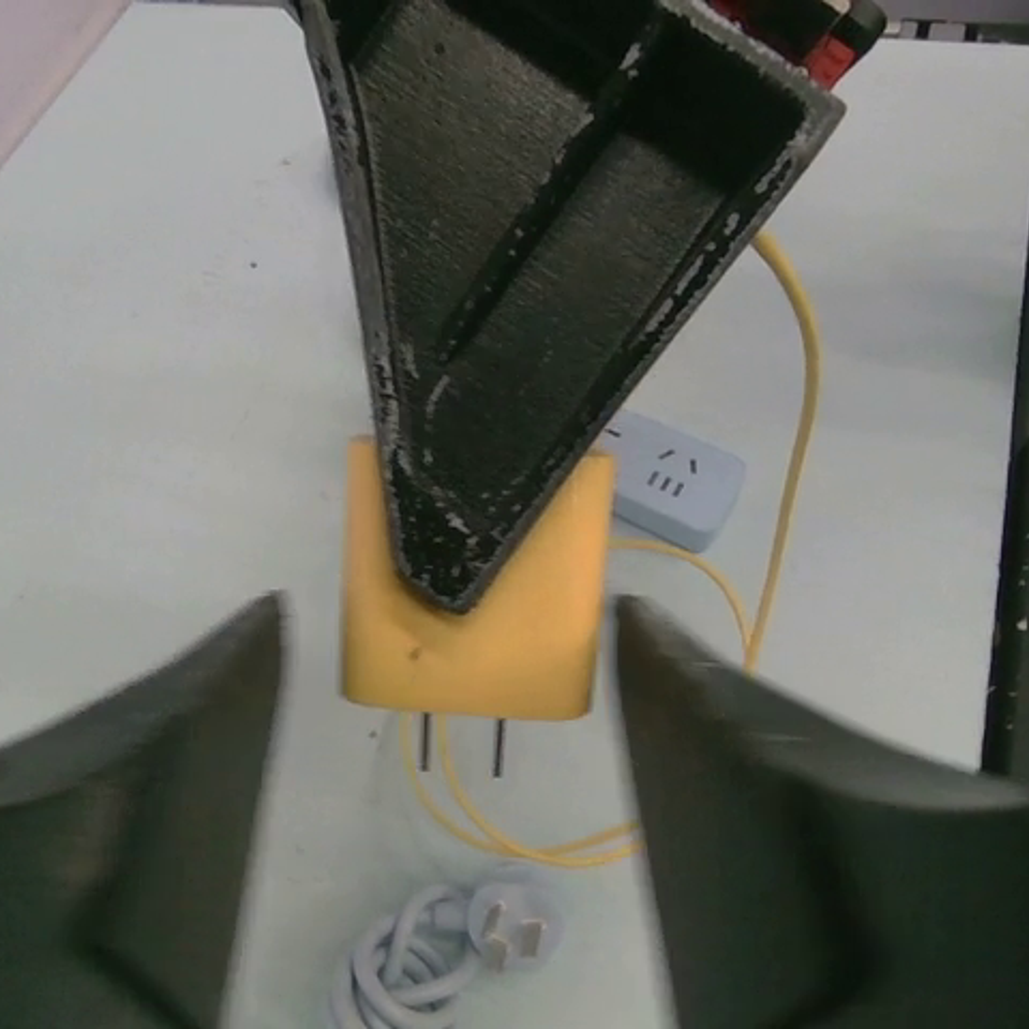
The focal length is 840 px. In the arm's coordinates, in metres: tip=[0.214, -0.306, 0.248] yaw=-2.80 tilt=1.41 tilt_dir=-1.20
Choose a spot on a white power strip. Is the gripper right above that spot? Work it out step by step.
White power strip: at (676, 479)
Spot straight below the gripper: (447, 620)
Gap right in the picture ~ 0.068 m
Gap up in the picture ~ 0.153 m
Picture right, in the arm's axes = (cos(yaw), sin(yaw)) = (cos(-2.80), sin(-2.80)) = (-0.942, -0.335)
Picture up, in the arm's axes = (-sin(yaw), cos(yaw)) = (0.335, -0.942)
Move = gap right * picture right + gap up * picture up = 0.068 * (-0.942, -0.335) + 0.153 * (0.335, -0.942) = (-0.013, -0.167) m
Goal = tip + move = (0.214, -0.306) + (-0.013, -0.167) = (0.201, -0.473) m
Length of the move = sqrt((-0.013)**2 + (-0.167)**2) = 0.168 m
Lined up (within 0.02 m)? 0.168 >= 0.02, so no
